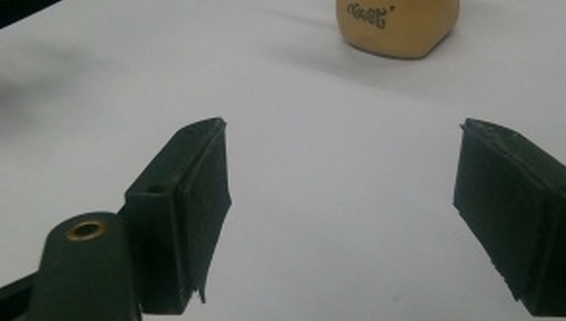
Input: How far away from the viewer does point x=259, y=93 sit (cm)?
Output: 28.7
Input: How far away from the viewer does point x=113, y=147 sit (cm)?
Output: 27.9
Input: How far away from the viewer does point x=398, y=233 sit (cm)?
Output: 18.5
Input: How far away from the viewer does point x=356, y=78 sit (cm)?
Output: 27.5
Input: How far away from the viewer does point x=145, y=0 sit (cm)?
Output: 47.0
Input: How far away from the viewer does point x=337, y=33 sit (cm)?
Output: 32.4
